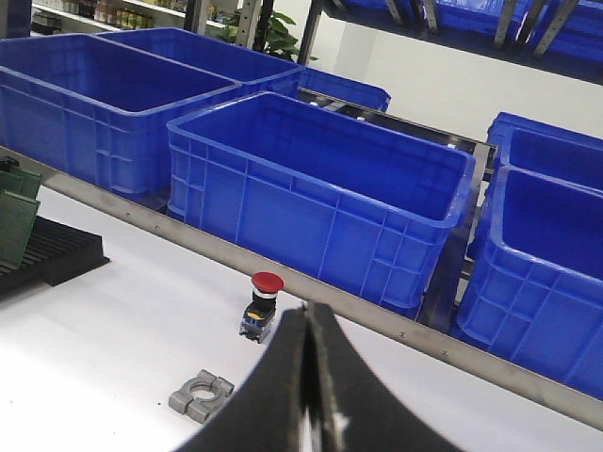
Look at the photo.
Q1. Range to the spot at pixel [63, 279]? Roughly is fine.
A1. approximately 0.57 m

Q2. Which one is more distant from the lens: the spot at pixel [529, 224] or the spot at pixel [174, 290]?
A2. the spot at pixel [529, 224]

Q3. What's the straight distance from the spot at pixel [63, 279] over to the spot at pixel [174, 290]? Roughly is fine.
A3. approximately 0.13 m

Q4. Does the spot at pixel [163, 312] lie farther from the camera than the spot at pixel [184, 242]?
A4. no

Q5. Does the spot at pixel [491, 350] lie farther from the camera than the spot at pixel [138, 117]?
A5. no

